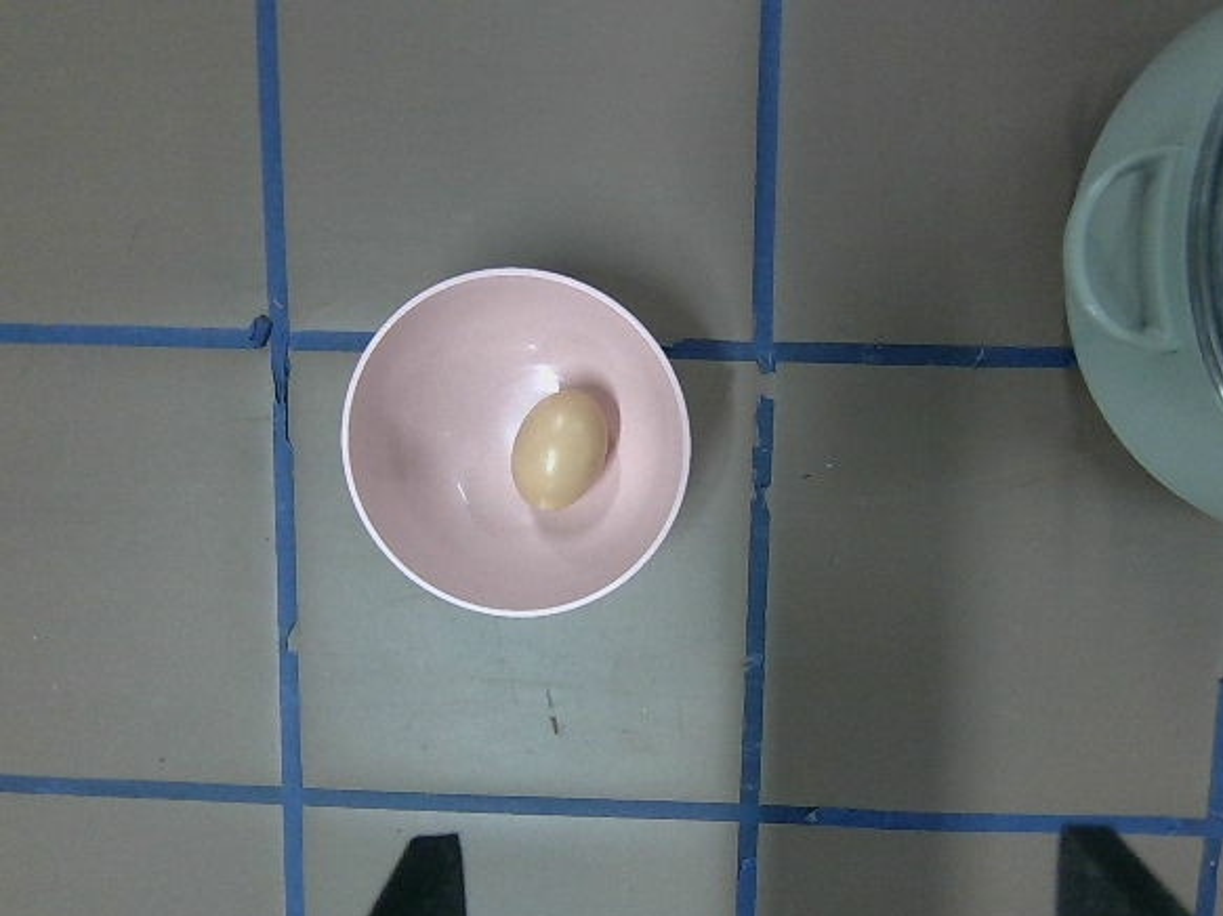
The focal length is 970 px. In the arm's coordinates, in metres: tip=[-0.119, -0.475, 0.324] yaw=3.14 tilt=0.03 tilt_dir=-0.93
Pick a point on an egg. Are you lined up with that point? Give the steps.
Egg: at (557, 461)
Spot straight below the gripper: (720, 562)
Gap right in the image ≈ -0.074 m
Gap up in the image ≈ 0.055 m
Image right, in the arm's axes = (cos(yaw), sin(yaw)) = (cos(3.14), sin(3.14)) = (-1.000, 0.002)
Image up, in the arm's axes = (-sin(yaw), cos(yaw)) = (-0.002, -1.000)
Move = gap right · image right + gap up · image up = -0.074 · (-1.000, 0.002) + 0.055 · (-0.002, -1.000) = (0.074, -0.055) m
Target = tip + move = (-0.119, -0.475) + (0.074, -0.055) = (-0.045, -0.530) m
Length of the move = √(0.074² + (-0.055)²) = 0.092 m
Lined up (within 0.02 m)? 0.092 ≥ 0.02, so no
